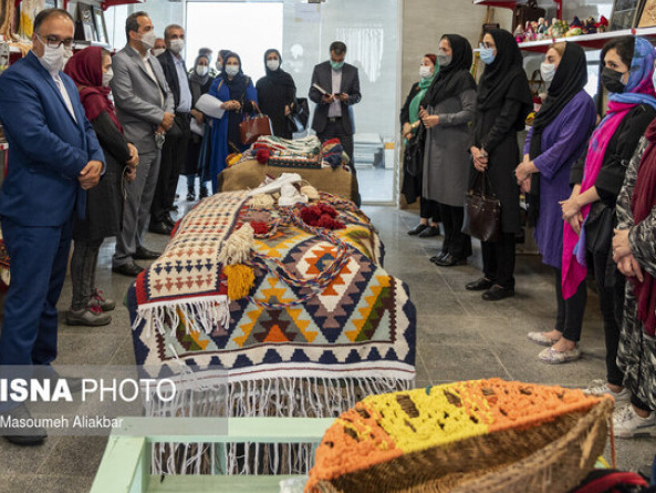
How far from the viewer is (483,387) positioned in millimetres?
1305

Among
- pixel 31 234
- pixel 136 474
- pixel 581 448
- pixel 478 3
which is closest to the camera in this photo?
pixel 581 448

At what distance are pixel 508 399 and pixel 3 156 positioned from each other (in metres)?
4.82

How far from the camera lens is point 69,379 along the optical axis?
10.9 feet

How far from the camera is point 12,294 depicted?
9.30 feet

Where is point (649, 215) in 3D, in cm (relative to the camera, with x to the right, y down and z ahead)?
(95, -9, 219)

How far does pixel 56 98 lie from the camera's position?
9.56 feet

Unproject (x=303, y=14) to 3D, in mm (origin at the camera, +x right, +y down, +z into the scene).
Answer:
(-276, -2629, 8554)

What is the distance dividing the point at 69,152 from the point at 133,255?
9.24 feet

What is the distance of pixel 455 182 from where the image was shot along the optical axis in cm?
534

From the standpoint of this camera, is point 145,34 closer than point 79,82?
No

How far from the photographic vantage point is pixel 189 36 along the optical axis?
872 centimetres

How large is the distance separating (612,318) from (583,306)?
24.2 inches

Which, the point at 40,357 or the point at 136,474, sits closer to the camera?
the point at 136,474

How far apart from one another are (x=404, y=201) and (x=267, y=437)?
687 cm

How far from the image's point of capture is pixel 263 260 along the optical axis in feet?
8.61

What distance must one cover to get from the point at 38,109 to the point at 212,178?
4.48 metres

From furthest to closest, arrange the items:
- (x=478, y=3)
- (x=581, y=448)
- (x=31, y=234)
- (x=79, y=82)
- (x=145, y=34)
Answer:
(x=478, y=3), (x=145, y=34), (x=79, y=82), (x=31, y=234), (x=581, y=448)

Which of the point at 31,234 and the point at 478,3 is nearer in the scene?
the point at 31,234

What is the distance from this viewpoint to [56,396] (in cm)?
318

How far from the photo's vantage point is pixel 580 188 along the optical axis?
3199 mm

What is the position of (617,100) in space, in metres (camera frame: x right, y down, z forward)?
(1.13, -0.57, 2.90)

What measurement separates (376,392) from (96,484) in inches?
53.4
